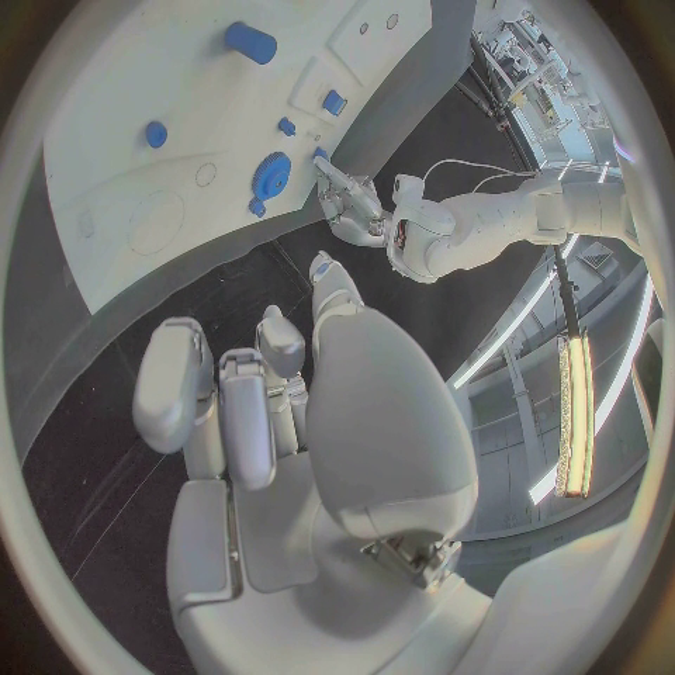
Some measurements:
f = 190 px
Query: Estimate, in the real 3D scene, the distance from pixel (207,155) to pixel (363,162).
Result: 45.4 cm
Query: What is the distance between the camera and pixel (490,447)?
Result: 208.7 cm
Query: Quick one: depth of pixel (477,390)?
Result: 233.5 cm
